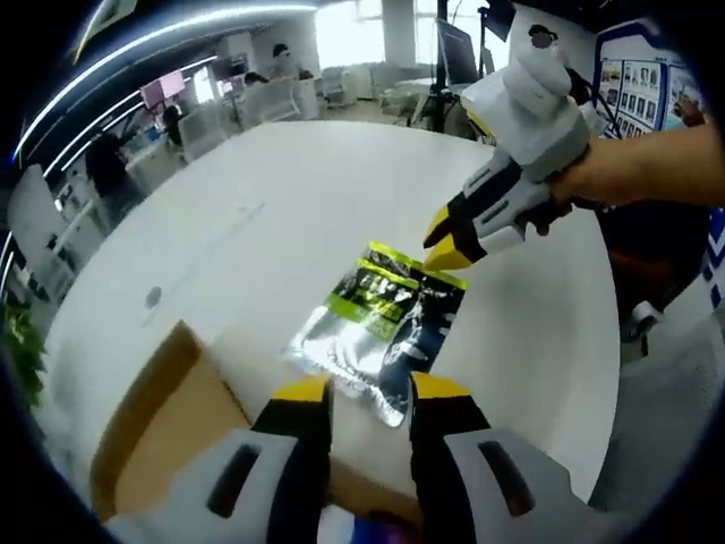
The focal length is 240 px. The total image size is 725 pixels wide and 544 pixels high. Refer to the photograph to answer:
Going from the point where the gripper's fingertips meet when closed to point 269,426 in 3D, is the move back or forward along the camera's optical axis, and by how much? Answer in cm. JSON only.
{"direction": "back", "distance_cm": 6.8}

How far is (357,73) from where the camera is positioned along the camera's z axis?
3.478 m

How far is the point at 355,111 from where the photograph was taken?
3.393 metres

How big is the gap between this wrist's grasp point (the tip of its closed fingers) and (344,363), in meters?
0.077

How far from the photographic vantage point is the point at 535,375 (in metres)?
0.169

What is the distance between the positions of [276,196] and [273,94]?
2.600 meters

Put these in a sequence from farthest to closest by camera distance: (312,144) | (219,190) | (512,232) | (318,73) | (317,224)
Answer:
(318,73), (312,144), (219,190), (317,224), (512,232)

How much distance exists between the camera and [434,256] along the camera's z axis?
20.7 centimetres

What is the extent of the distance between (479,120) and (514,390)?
213 millimetres

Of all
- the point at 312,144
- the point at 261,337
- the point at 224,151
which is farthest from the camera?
the point at 224,151

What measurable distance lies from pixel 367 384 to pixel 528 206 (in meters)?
0.181

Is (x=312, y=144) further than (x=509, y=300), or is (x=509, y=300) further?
(x=312, y=144)

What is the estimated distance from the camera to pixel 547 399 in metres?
0.151

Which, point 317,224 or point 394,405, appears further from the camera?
point 317,224

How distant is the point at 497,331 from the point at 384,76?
4834 mm

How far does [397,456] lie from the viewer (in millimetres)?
142

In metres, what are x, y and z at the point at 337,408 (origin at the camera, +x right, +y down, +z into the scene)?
(-0.028, 0.112, 0.170)

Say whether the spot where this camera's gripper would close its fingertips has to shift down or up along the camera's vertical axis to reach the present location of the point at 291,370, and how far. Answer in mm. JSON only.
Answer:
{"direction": "down", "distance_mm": 38}

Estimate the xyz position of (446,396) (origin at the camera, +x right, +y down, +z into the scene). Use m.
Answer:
(0.032, 0.054, 0.088)

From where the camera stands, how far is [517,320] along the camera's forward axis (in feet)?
0.682

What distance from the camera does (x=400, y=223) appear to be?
1.012 ft

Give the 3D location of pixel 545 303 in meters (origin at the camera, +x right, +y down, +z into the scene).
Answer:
(0.195, 0.037, 0.216)

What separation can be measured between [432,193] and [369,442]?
1.106 feet

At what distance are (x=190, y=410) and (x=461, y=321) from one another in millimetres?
277

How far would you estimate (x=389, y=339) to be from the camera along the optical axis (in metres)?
0.206

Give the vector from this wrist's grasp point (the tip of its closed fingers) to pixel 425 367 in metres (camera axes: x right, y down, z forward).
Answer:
(0.048, 0.032, 0.064)

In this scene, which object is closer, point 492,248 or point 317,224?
point 492,248
